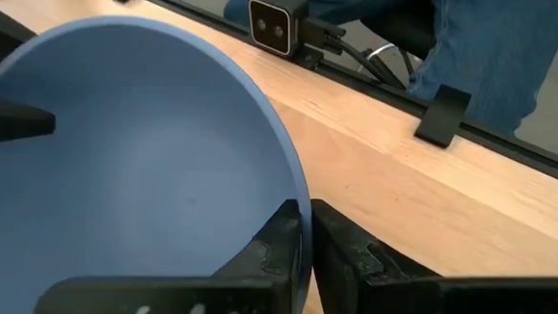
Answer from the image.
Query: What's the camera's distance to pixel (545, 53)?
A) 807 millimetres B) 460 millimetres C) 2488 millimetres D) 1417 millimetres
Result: B) 460 millimetres
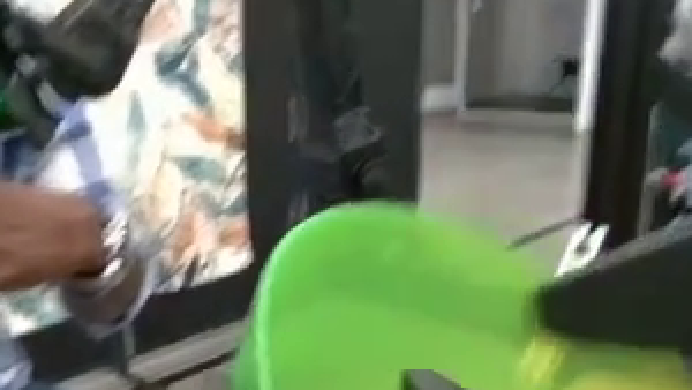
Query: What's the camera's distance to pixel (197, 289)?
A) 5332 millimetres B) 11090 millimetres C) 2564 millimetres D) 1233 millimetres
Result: C) 2564 millimetres
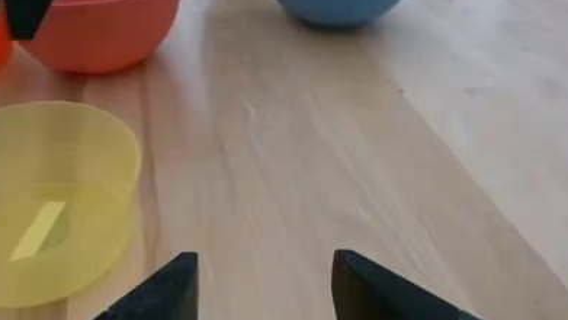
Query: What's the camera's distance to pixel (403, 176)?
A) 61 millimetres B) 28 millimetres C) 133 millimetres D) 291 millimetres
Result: D) 291 millimetres
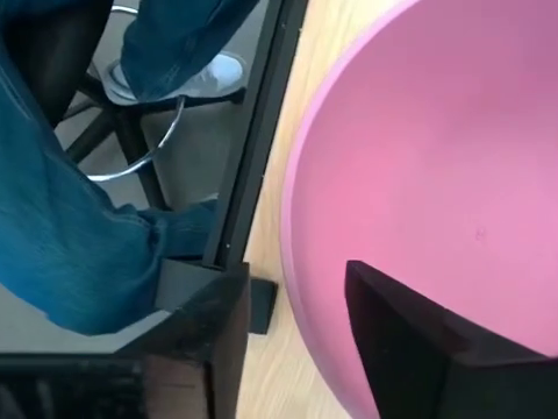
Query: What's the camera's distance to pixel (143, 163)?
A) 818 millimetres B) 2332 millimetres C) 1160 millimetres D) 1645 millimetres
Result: A) 818 millimetres
